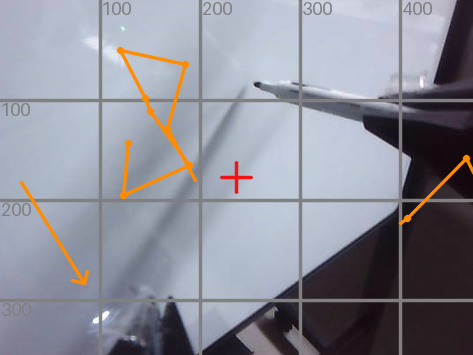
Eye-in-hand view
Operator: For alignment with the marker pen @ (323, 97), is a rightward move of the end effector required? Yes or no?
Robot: Yes.
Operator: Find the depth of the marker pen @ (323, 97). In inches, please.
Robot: Approx. 9.9 inches.
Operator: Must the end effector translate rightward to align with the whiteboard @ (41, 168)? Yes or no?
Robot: No.
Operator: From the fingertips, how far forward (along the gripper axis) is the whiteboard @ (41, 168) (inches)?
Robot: Approx. 5.4 inches.
